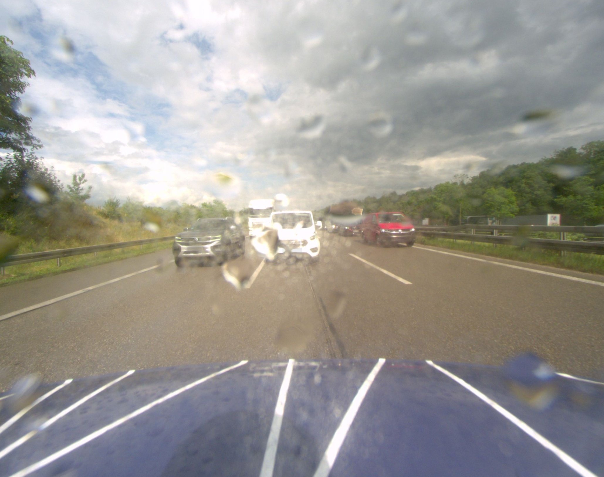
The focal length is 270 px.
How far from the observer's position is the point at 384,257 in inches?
462

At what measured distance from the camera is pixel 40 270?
30.6ft

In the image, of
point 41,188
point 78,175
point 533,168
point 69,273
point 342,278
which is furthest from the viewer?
point 533,168

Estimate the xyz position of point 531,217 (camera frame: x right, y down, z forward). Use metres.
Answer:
(52.09, -4.95, 62.60)

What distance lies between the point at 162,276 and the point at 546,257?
1294 cm

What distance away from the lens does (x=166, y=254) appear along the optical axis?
15.1m

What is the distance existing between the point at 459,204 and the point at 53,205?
73318 millimetres

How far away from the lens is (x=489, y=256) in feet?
33.9

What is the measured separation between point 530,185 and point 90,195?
92.5m

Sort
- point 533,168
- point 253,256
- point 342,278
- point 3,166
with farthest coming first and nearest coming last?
1. point 533,168
2. point 3,166
3. point 253,256
4. point 342,278

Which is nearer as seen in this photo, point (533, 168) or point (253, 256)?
point (253, 256)

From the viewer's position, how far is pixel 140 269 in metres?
10.1

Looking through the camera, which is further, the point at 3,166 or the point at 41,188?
the point at 41,188

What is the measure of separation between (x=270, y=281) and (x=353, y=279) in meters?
2.35

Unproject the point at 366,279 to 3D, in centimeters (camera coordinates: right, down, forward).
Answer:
(179, 114, 763)

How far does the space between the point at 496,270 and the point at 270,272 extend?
22.7 ft

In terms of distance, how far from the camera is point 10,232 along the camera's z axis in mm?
11374

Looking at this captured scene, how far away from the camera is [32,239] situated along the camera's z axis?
1258 cm

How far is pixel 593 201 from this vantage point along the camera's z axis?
35.3 metres

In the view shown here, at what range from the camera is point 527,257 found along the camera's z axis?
8.95 meters

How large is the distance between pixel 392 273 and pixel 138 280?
25.8 feet

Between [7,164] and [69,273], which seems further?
[7,164]

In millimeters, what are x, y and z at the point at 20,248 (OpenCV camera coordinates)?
(-12373, 450, 11306)
